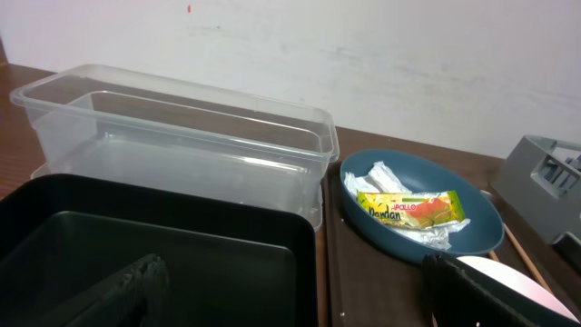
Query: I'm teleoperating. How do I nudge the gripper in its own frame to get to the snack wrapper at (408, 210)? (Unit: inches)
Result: 5.8 in to the right, 5.6 in down and 9.3 in forward
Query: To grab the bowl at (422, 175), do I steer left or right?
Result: right
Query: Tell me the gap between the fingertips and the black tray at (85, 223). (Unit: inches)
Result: 11.2 in
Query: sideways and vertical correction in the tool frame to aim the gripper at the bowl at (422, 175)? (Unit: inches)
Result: 7.7 in to the right and 5.4 in down
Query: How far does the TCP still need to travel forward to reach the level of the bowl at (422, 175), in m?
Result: 0.319 m
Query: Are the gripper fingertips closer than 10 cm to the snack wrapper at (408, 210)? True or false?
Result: false
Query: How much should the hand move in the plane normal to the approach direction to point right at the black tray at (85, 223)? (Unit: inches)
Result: 8.1 in to the left and 4.3 in down
